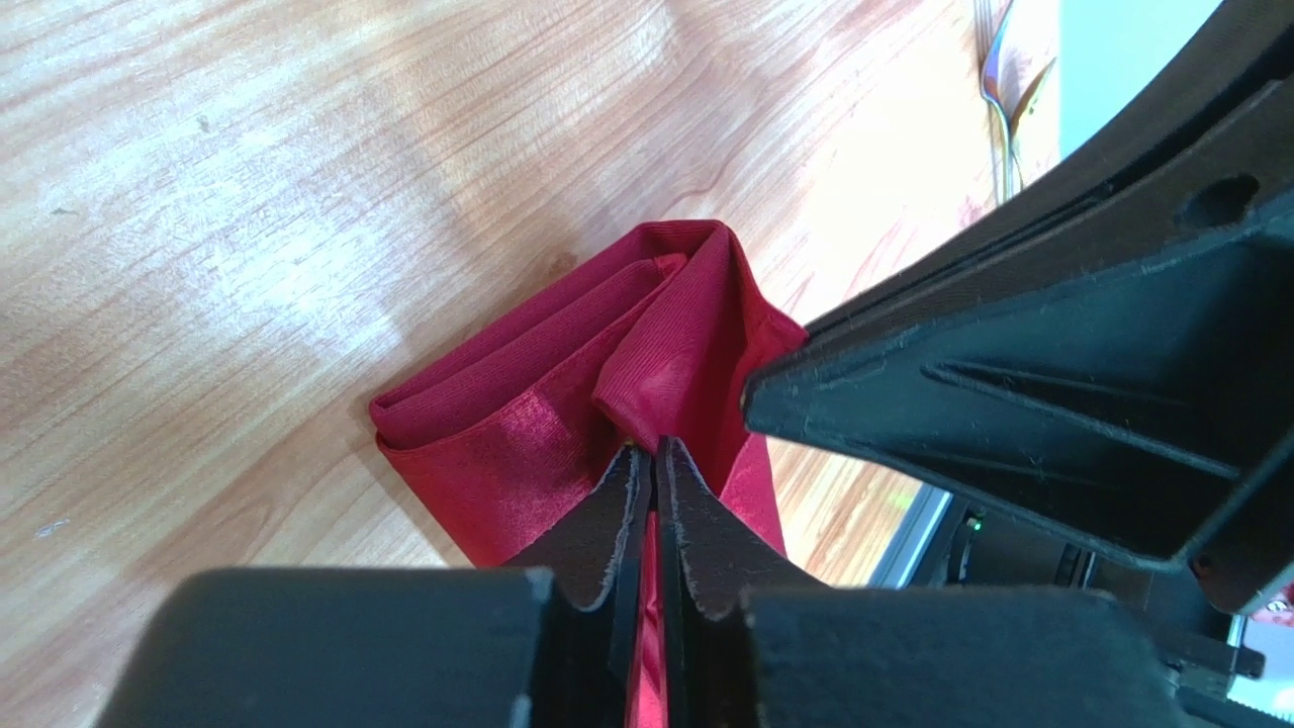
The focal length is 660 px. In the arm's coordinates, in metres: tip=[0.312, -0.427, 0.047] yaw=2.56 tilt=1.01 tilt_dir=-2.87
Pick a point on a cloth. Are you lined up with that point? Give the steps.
Cloth: pixel (618, 360)
Where the gripper would land if lowered straight down: (557, 424)
Gap right in the image: about -0.010 m, ignoring height (the point only appears right of the landing spot because of the viewpoint)
Gap up in the image: about 0.022 m
Image right, in the arm's axes = (cos(yaw), sin(yaw)) = (cos(2.56), sin(2.56)) = (-0.836, 0.549)
Image up, in the arm's axes = (-sin(yaw), cos(yaw)) = (-0.549, -0.836)
Move = gap right * image right + gap up * image up = -0.010 * (-0.836, 0.549) + 0.022 * (-0.549, -0.836) = (-0.004, -0.024) m
New position = tip + move = (0.312, -0.427) + (-0.004, -0.024) = (0.308, -0.451) m
Length of the move = sqrt((-0.004)^2 + (-0.024)^2) = 0.024 m
Lined up (within 0.02 m)? 0.024 >= 0.02, so no
